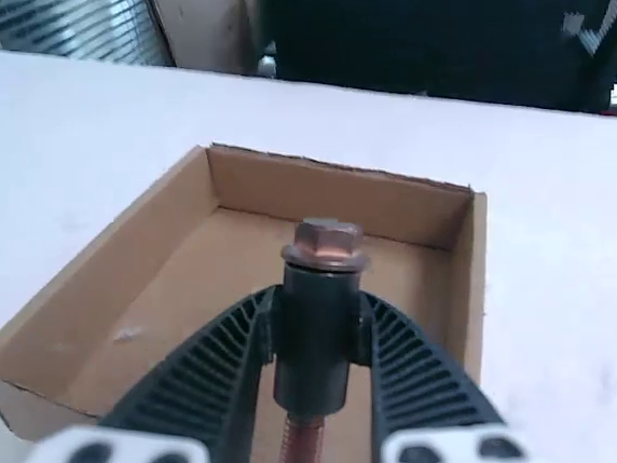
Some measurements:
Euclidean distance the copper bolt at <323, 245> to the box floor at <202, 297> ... 5.4 in.
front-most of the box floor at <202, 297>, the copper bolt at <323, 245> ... The copper bolt.
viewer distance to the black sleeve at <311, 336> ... 4.6 in.
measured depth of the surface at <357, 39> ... 24.4 in.
